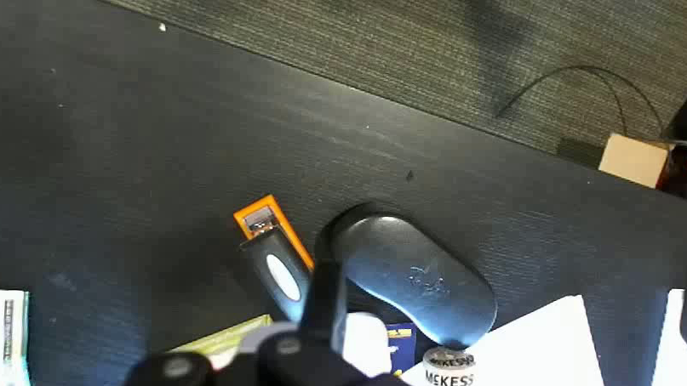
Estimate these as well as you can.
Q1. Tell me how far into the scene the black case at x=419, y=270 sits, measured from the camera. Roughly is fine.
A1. 20in

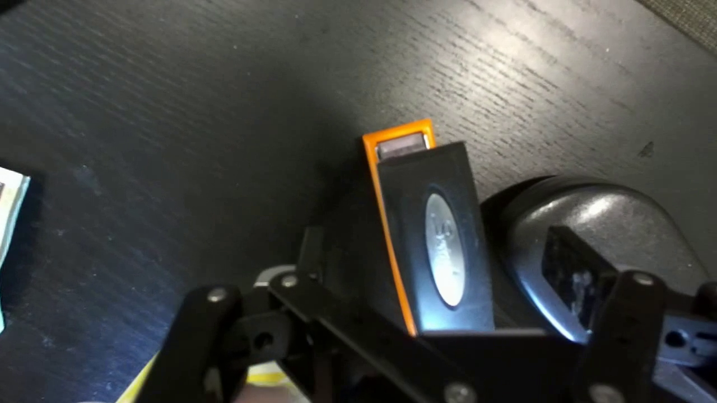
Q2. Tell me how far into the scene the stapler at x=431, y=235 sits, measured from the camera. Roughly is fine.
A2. 6in

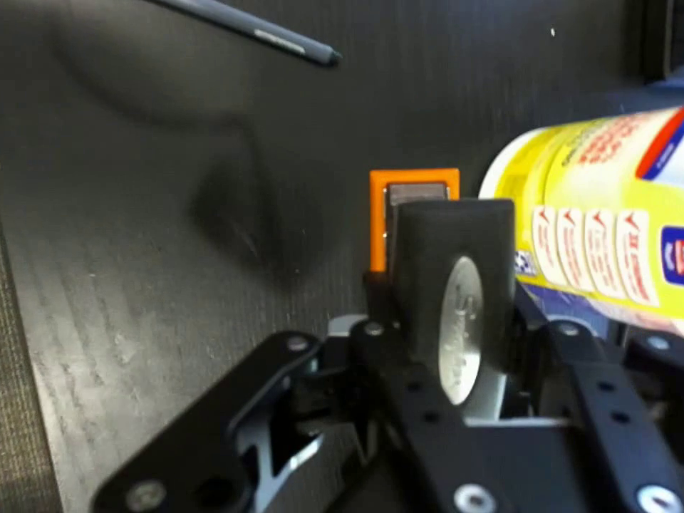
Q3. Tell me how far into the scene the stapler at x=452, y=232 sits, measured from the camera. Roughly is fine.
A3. 5in

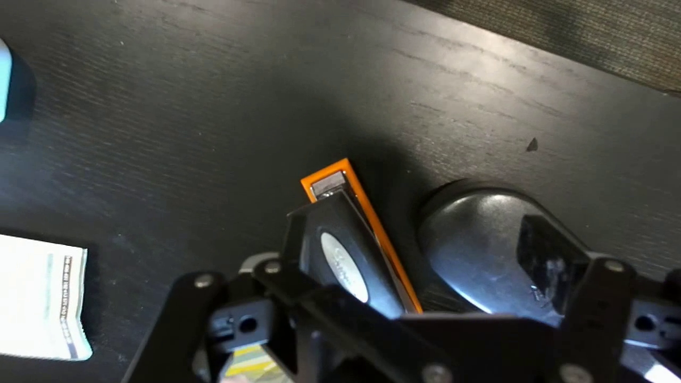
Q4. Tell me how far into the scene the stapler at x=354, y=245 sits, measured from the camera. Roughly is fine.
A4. 8in

